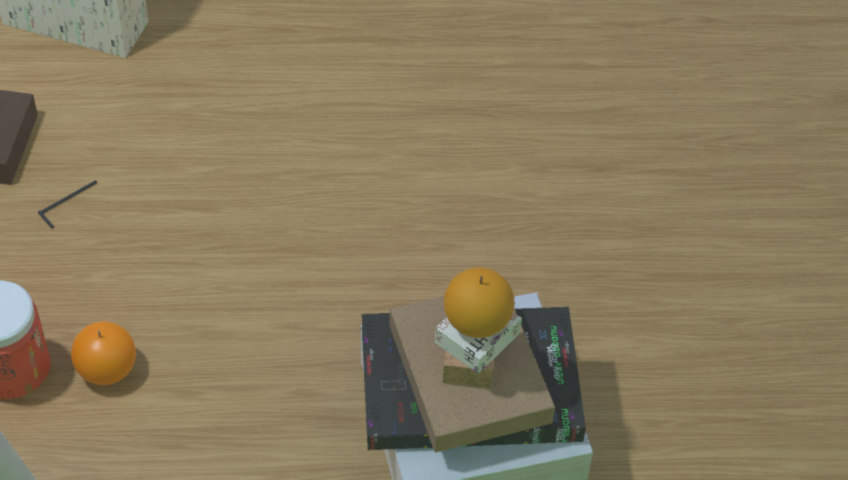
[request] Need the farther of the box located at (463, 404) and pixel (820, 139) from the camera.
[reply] pixel (820, 139)
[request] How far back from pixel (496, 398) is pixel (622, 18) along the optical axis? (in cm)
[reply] It's 48 cm farther away.
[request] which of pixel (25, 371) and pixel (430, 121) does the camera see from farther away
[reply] Pixel (430, 121) is the more distant one.
